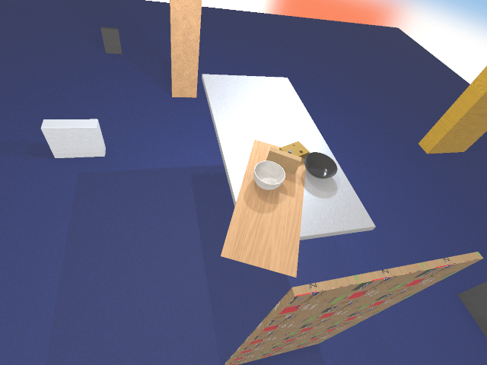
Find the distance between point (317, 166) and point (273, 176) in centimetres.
23 centimeters
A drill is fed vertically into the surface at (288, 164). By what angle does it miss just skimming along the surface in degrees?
0 deg
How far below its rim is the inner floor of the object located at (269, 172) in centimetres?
6 centimeters
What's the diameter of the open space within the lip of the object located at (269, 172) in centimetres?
12 centimeters
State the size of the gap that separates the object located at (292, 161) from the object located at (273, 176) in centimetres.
3 centimeters
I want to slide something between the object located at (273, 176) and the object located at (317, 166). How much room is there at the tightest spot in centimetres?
12 centimeters
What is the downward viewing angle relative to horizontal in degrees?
49 deg
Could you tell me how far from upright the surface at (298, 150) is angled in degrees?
88 deg
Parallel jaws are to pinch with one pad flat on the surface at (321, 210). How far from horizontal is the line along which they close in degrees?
90 deg
